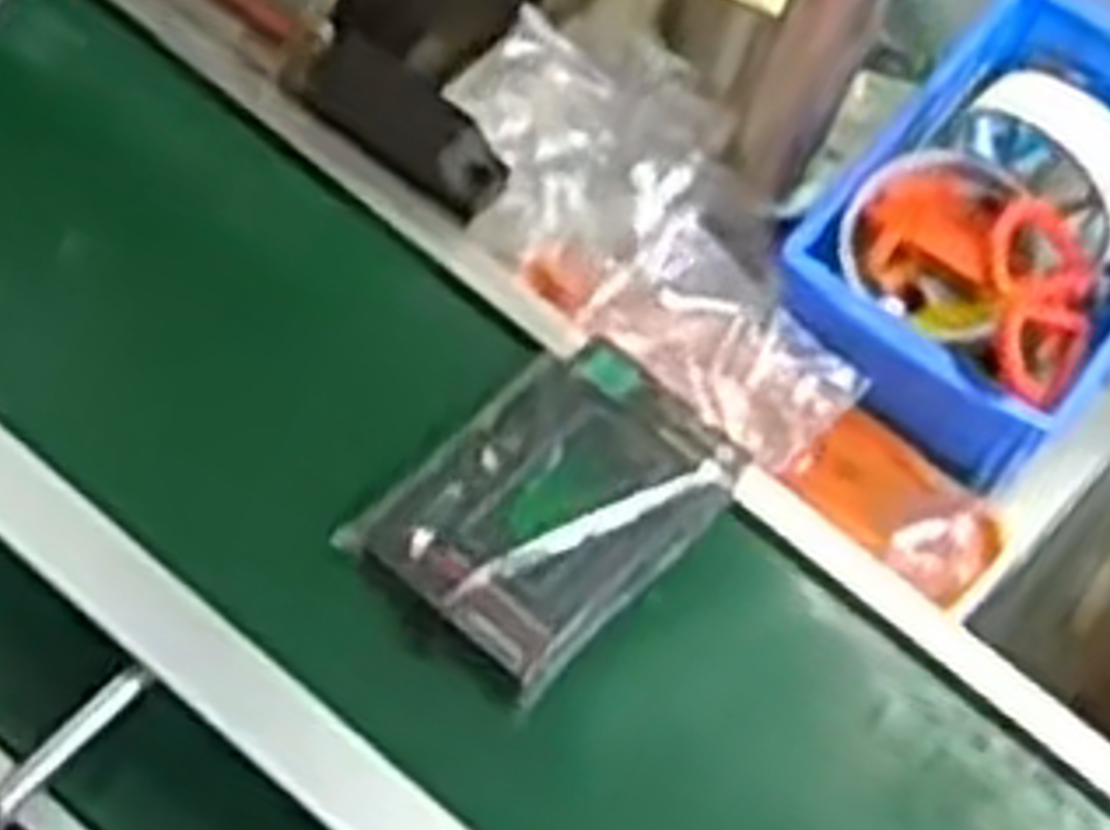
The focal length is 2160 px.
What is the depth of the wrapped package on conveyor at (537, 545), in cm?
81.5
